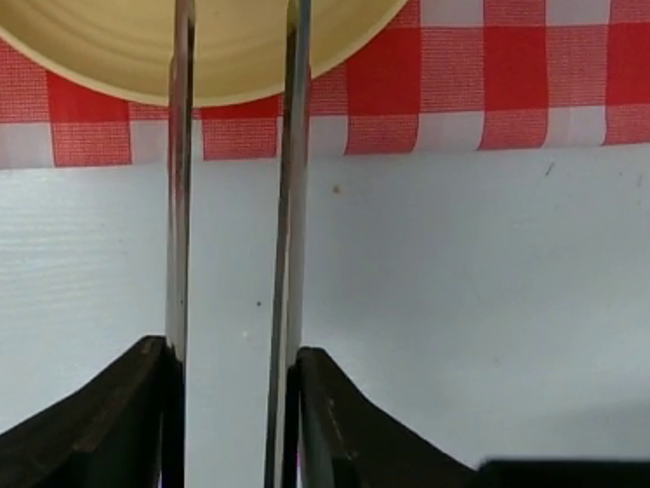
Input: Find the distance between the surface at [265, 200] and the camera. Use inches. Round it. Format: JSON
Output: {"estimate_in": 11}
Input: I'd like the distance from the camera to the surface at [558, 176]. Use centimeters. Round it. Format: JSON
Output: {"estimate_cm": 32}
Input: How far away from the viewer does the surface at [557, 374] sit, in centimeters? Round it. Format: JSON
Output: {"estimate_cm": 34}
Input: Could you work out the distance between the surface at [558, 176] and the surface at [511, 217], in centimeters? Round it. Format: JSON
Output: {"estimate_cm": 3}
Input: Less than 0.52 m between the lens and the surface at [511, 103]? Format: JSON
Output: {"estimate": true}
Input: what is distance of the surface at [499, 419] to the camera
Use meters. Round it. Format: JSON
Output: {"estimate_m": 0.34}
